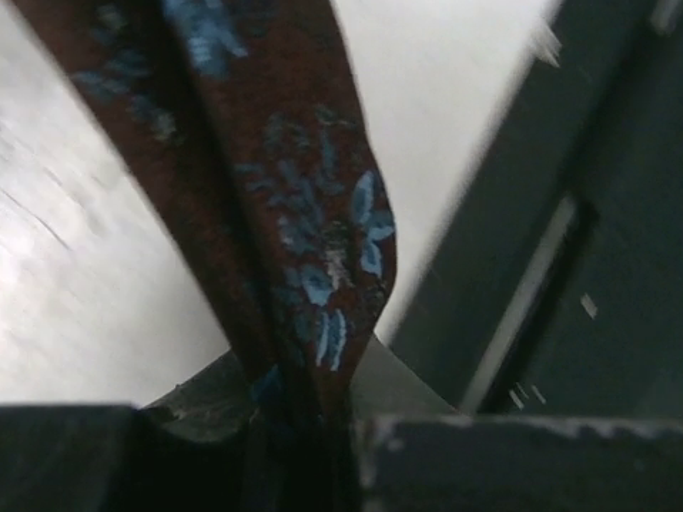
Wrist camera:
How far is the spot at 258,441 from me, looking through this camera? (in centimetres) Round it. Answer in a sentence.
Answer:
The spot at 258,441 sits about 6 cm away.
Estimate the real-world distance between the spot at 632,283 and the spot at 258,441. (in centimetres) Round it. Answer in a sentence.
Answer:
I'd say 15 cm.
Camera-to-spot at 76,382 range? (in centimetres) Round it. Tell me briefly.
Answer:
Close to 14 cm.
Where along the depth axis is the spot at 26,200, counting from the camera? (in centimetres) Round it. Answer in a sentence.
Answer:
The depth is 14 cm.
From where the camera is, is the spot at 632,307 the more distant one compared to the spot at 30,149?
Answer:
Yes
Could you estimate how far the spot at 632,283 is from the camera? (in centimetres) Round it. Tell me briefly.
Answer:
Maybe 18 cm.
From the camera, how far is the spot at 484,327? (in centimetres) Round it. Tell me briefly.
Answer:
Approximately 17 cm.
